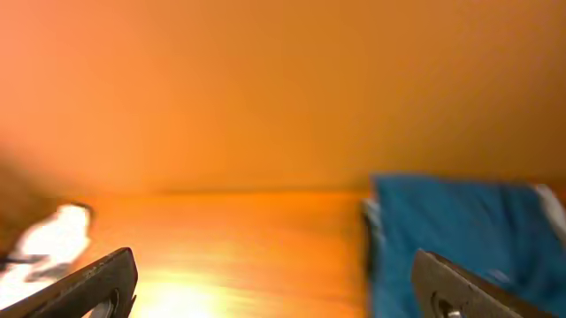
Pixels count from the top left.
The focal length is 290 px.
The off-center distance of the blue knit cloth at [476, 222] from the gripper centerline is twenty-six centimetres right.
The remaining forward travel before the fingers are even with the blue knit cloth at [476, 222] is twenty-three centimetres.
